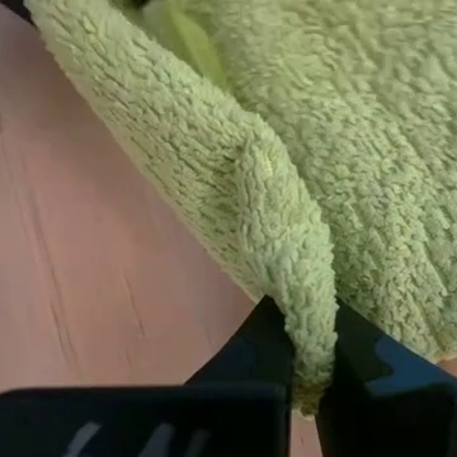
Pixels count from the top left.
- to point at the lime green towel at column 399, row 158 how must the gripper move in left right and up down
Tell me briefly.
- Approximately 28mm to the right and 35mm up.
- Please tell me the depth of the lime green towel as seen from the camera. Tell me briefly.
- It's about 110mm away.
